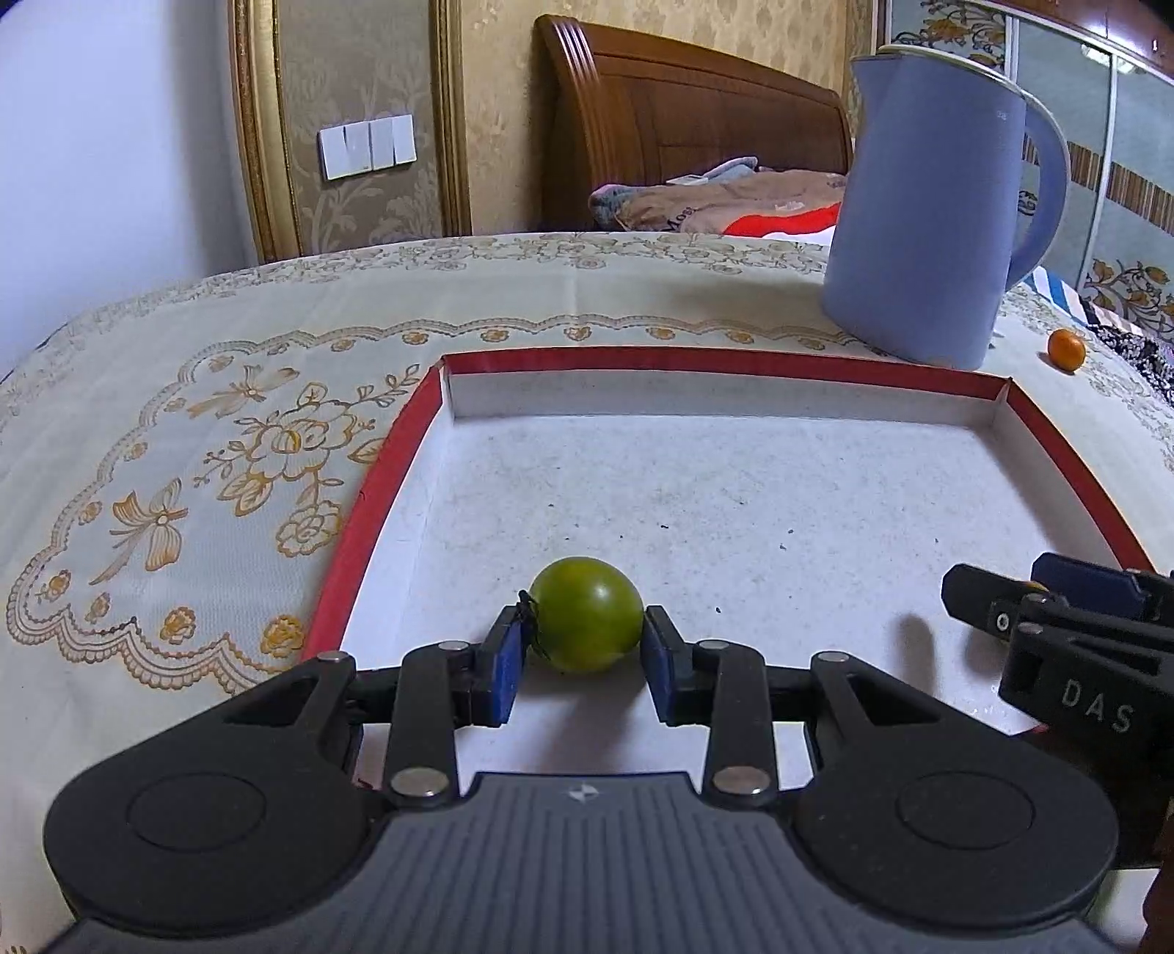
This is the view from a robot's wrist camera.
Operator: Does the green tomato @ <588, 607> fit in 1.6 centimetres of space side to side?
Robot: No.
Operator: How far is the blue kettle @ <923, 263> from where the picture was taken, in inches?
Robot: Maybe 11.9 inches.
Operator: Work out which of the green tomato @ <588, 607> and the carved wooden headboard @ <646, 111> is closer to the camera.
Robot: The green tomato, I think.
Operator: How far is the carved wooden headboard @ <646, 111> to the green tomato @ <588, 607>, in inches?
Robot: My estimate is 51.5 inches.
